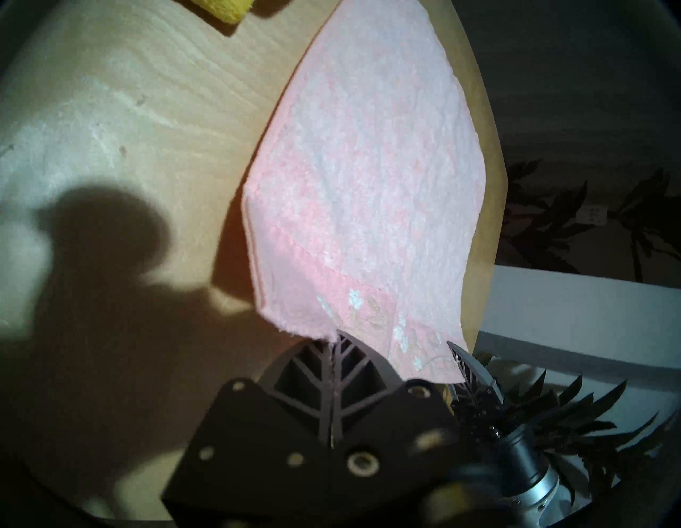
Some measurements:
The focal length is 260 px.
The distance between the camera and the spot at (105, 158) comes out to 80 mm.
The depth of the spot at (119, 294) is 89 mm.
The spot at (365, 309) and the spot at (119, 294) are 152 mm apart.
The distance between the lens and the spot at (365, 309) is 196 mm.
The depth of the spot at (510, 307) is 696 mm.
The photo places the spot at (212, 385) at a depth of 122 mm.
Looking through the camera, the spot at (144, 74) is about 83 mm away.
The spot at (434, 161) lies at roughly 260 mm from the camera.
